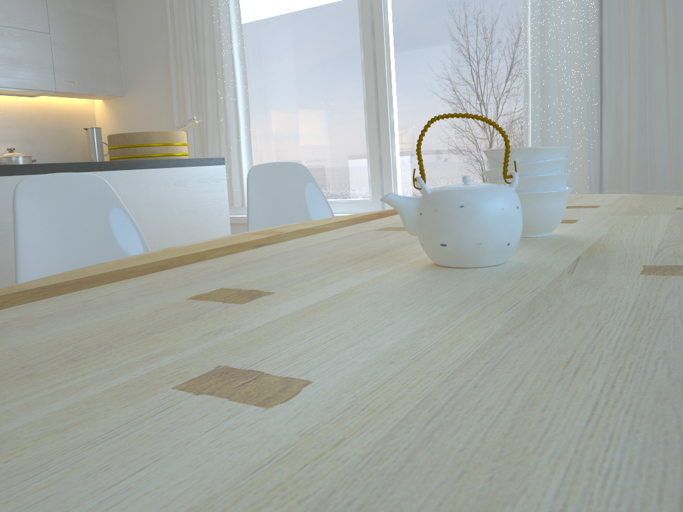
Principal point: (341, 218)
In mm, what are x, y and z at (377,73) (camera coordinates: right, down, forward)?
(229, -917, 3714)

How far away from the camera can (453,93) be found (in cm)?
351

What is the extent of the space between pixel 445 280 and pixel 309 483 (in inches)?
18.5

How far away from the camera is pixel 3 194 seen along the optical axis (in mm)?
2067

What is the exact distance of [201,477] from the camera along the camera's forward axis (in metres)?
0.29

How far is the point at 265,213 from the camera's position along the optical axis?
6.82ft

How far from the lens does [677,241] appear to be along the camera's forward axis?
2.96ft

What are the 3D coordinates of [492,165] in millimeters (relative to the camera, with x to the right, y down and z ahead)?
(271, -96, 1059)

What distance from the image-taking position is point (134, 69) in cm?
478

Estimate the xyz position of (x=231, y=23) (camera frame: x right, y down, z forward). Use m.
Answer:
(-0.77, -1.36, 4.11)

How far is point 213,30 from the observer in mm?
4180

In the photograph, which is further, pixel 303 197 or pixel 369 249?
pixel 303 197

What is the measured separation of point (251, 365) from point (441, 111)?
3264 mm

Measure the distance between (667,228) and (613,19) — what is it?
2.21 meters

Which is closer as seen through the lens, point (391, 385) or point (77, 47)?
point (391, 385)

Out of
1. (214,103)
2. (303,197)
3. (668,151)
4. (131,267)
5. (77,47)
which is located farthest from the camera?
(77,47)

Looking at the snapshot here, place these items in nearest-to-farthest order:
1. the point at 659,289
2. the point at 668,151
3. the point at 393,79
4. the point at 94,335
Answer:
the point at 94,335
the point at 659,289
the point at 668,151
the point at 393,79

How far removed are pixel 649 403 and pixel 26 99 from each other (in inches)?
200

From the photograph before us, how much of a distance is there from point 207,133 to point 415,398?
4088 millimetres

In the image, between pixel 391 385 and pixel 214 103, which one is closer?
pixel 391 385

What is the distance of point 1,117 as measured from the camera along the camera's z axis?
442 centimetres

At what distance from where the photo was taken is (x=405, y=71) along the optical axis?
3.65m

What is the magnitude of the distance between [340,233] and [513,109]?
2359 mm
